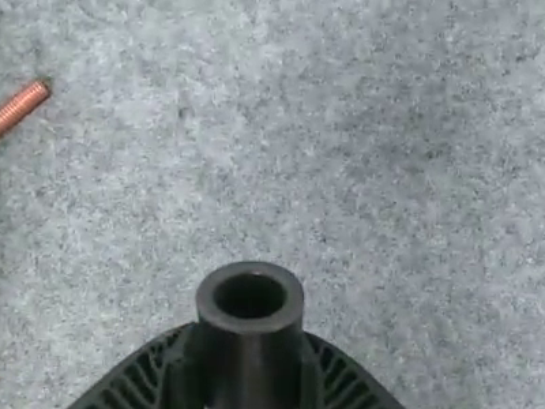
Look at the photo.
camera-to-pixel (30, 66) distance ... 27.9 cm
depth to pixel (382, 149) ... 26.4 cm
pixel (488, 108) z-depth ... 26.4 cm
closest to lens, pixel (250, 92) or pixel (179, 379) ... pixel (179, 379)
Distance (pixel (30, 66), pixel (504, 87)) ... 20.7 cm
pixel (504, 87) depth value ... 26.4 cm
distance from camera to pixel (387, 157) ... 26.3 cm
